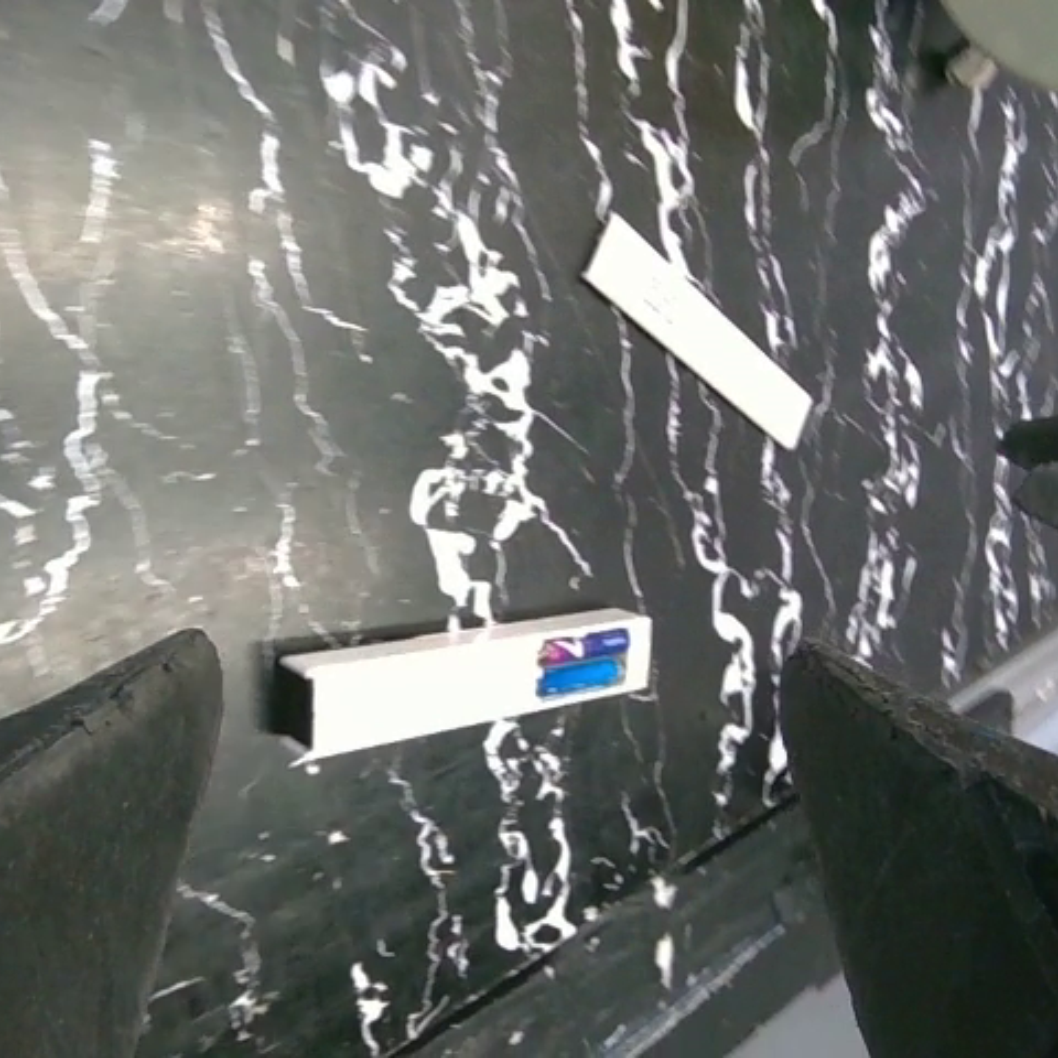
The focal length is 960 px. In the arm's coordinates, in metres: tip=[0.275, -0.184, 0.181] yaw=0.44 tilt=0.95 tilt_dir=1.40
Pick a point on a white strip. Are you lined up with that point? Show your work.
White strip: at (629, 274)
Going straight down, the gripper lands at: (147, 530)
Offset right in the image: about 0.189 m
Offset up in the image: about 0.086 m
Image right, in the arm's axes = (cos(yaw), sin(yaw)) = (cos(0.44), sin(0.44)) = (0.905, 0.426)
Image up, in the arm's axes = (-sin(yaw), cos(yaw)) = (-0.426, 0.905)
Move = offset right * image right + offset up * image up = 0.189 * (0.905, 0.426) + 0.086 * (-0.426, 0.905) = (0.134, 0.158) m
Goal = tip + move = (0.275, -0.184) + (0.134, 0.158) = (0.409, -0.026) m
Distance to move = sqrt(0.134^2 + 0.158^2) = 0.207 m
Lined up (within 0.02 m)? 0.207 >= 0.02, so no
